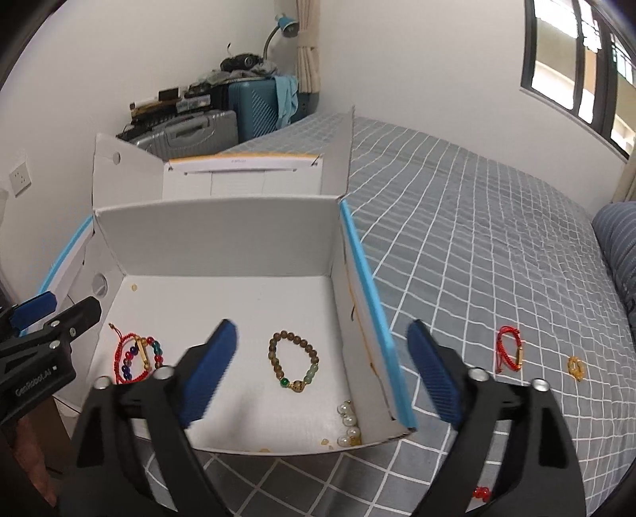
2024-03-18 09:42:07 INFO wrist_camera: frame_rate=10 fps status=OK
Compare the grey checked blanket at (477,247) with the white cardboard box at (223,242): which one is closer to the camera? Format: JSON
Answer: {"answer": "white cardboard box"}
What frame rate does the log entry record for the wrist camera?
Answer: The log entry records a frame rate of 10 fps.
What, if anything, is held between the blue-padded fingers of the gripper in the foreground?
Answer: Nothing
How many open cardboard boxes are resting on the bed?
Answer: There is one open cardboard box on the bed.
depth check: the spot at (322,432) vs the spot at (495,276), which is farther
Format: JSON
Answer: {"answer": "spot at (495,276)"}
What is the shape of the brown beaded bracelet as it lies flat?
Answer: Roughly circular, like a ring
